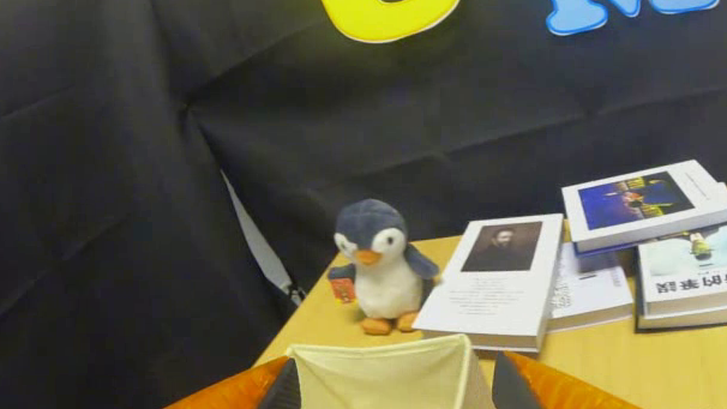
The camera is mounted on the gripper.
1. what depth is the penguin plush at (380, 266) at
Answer in millimeters. A rough figure will do.
540
2. whats closer to the camera the surface at (258, 310) or the surface at (692, 230)
surface at (692, 230)
3. Measured from the camera, is the surface at (78, 152) farther than the surface at (256, 41)? Reply YES or NO.
NO
4. What's the camera's distance to the surface at (444, 199)? Answer in millimeters. A rough figure will do.
849
5. Camera distance of the surface at (259, 331)? Answer in millimeters. A rough figure will do.
1034
